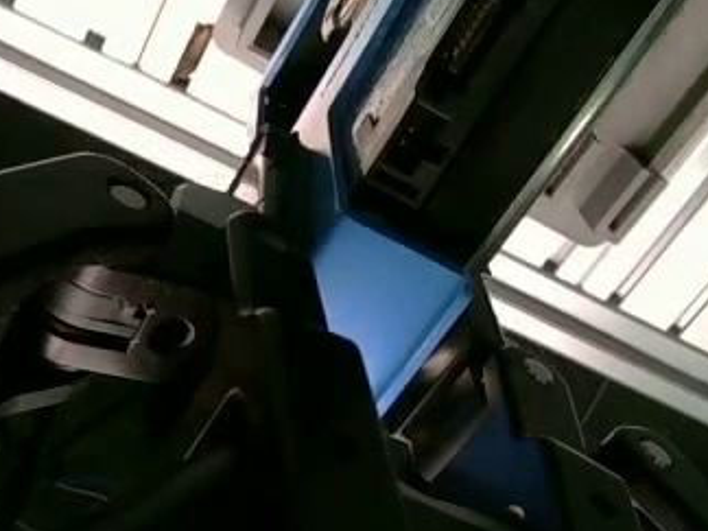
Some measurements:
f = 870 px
[request] If I'm looking through this camera, how far away is point column 671, row 512?
[A] 3.3 cm [B] 6.1 cm [C] 11.4 cm
[reply] [C]
[request] How far is point column 669, row 186 from where the picture was taken?
[A] 41.6 cm [B] 81.2 cm
[reply] [A]
[request] which is deeper point column 647, row 230 or point column 591, row 55
[A] point column 591, row 55 [B] point column 647, row 230
[reply] [B]
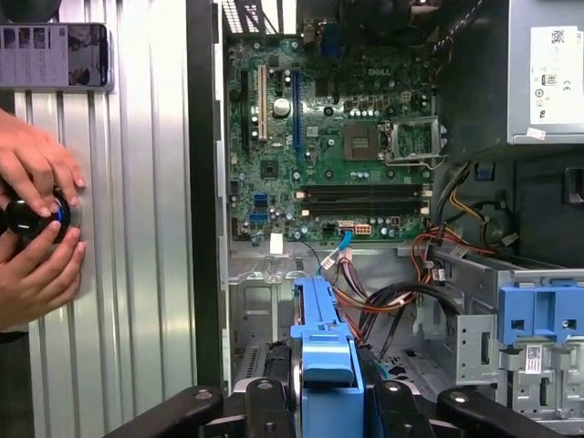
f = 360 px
[request] If I'm looking through this camera, how far away is point column 349, row 293?
[A] 82.4 cm [B] 44.8 cm
[reply] [B]
[request] How far is point column 376, row 298 from where the picture was taken?
[A] 70.7 cm [B] 40.7 cm
[reply] [B]
